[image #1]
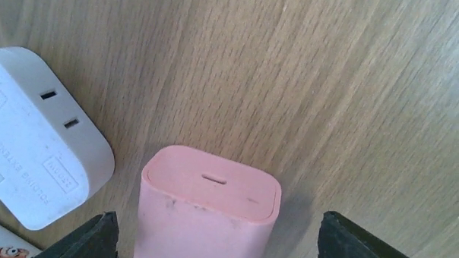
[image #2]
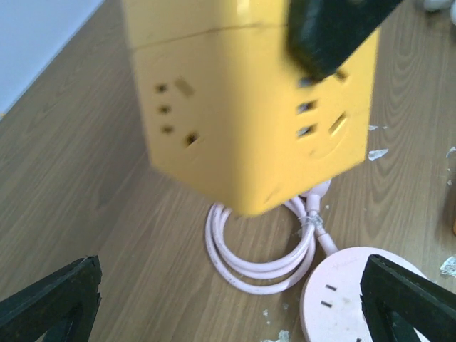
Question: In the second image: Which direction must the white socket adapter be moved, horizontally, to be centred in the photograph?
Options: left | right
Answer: left

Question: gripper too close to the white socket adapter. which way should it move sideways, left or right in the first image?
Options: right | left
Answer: right

